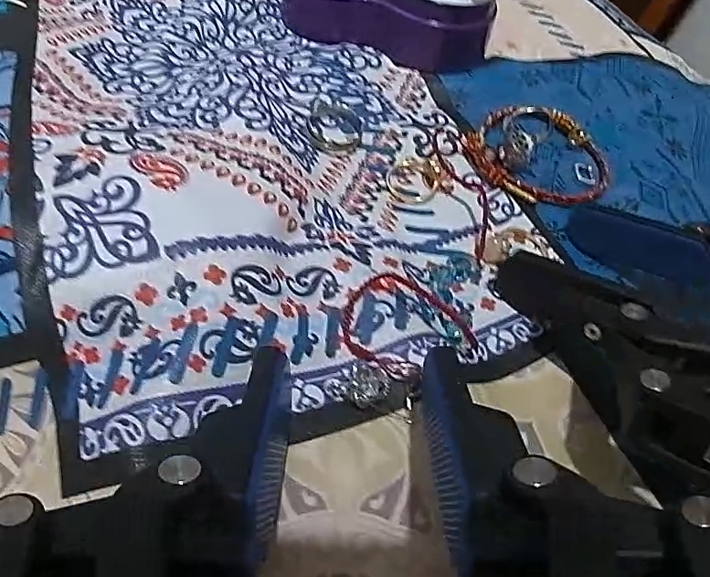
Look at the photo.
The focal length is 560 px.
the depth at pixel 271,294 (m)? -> 0.138 m.
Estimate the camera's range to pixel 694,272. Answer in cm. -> 16.2 cm.
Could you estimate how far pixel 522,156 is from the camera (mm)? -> 215 mm.
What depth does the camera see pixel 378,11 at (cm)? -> 22.2 cm.
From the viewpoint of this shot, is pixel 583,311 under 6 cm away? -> No.
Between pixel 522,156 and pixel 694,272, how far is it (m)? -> 0.085 m.
